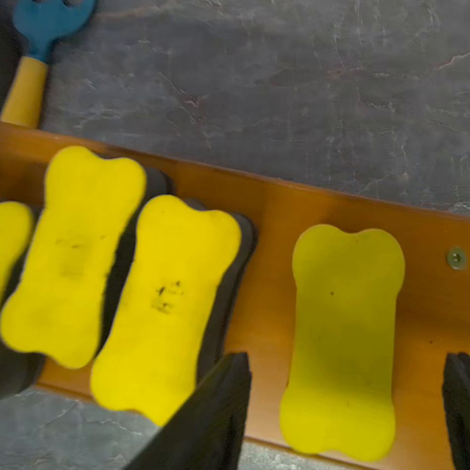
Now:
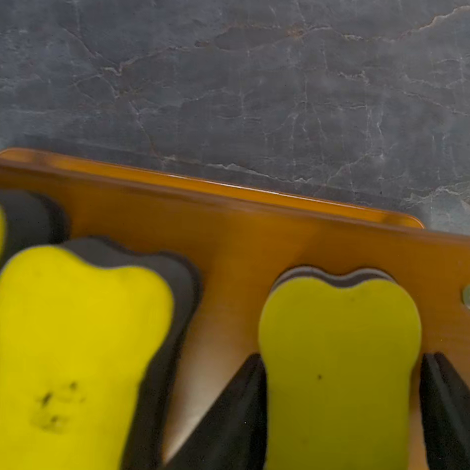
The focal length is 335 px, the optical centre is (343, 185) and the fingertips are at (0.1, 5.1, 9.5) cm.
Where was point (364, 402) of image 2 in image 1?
[362, 310]
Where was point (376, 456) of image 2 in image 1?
[371, 355]
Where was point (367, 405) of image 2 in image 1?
[364, 313]
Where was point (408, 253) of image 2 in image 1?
[405, 222]
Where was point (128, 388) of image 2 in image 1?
[210, 288]
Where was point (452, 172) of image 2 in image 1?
out of view
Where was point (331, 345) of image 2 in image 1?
[341, 269]
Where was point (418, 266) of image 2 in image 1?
[412, 232]
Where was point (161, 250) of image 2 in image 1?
[232, 210]
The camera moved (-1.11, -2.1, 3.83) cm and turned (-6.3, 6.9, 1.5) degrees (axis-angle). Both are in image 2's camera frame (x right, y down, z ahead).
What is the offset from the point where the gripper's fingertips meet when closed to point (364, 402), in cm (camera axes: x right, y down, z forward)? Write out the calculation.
In image 1: (362, 310)
Lens distortion: small
Without the rotation = (362, 310) rotated by (6.3, -6.9, -1.5) degrees = (324, 269)
Parallax in y = 269 − 402 = -133 px
Pixels from centre = 269 − 185 = 84 px
Depth = (focal length × move down − pixels from centre × move ahead) / parallax = (335 × (-2.1) − 84 × 3.83) / (-133) = (-703.5 − 321.72) / (-133) = -1025.22 / (-133) = 7.7 cm
Right of the camera ≈ 0.5 cm
Down from the camera ≈ 4.7 cm
Offset = (right, down, depth) − fingertips = (0.5, 4.7, 7.7) − (0.1, 5.1, 9.5) = (0.4, -0.4, -1.8) cm
Between the fingers? maybe
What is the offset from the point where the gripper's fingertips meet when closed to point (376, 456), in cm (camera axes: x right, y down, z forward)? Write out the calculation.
In image 1: (371, 355)
Lens distortion: small
Without the rotation = (371, 355) rotated by (6.3, -6.9, -1.5) degrees = (334, 310)
Parallax in y = 310 − 456 = -146 px
Pixels from centre = 310 − 185 = 125 px
Depth = (focal length × move down − pixels from centre × move ahead) / parallax = (335 × (-2.1) − 125 × 3.83) / (-146) = (-703.5 − 478.75) / (-146) = -1182.25 / (-146) = 8.1 cm
Right of the camera ≈ 0.8 cm
Down from the camera ≈ 6.1 cm
Offset = (right, down, depth) − fingertips = (0.8, 6.1, 8.1) − (0.1, 5.1, 9.5) = (0.7, 1.0, -1.4) cm
Between the fingers? yes
